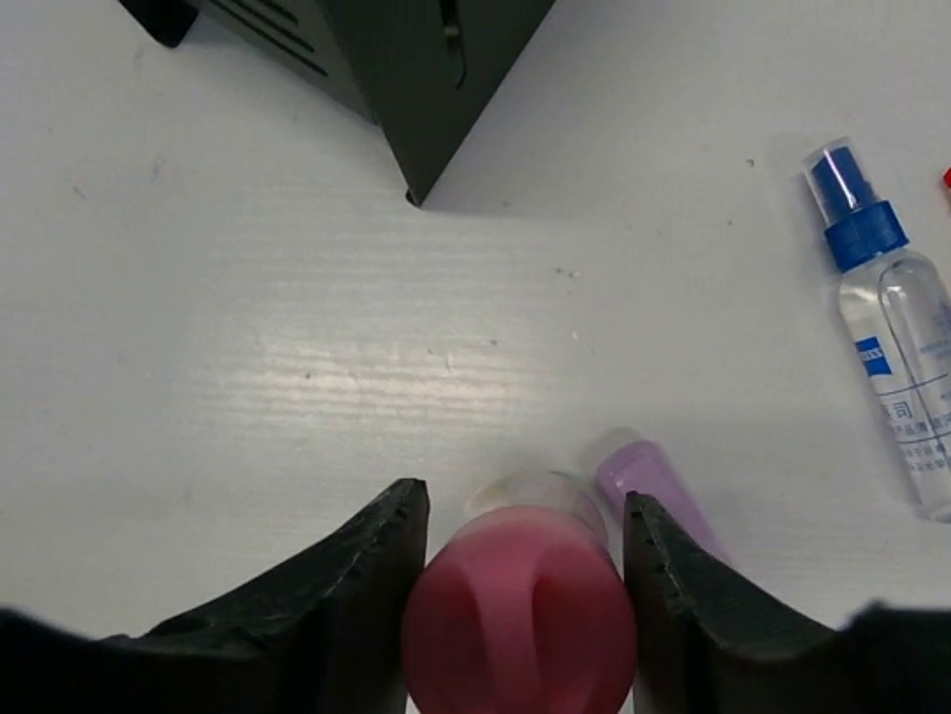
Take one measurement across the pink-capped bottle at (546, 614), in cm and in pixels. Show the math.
True size ~ 3.5 cm
Opposite edges: (403, 658), (624, 591)
Size in pixels = sqrt((624 - 403)**2 + (658 - 591)**2) = 231 px
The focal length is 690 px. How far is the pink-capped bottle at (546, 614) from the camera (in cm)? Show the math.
Depth = focal length * true size / size in pixels = 690 * 3.5 / 231 = 10.5 cm
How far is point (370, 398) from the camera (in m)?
0.236
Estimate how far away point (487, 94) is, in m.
0.232
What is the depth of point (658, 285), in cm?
24.1
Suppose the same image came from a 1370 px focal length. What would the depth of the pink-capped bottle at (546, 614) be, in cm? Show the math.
Depth = focal length * true size / size in pixels = 1370 * 3.5 / 231 = 20.8 cm
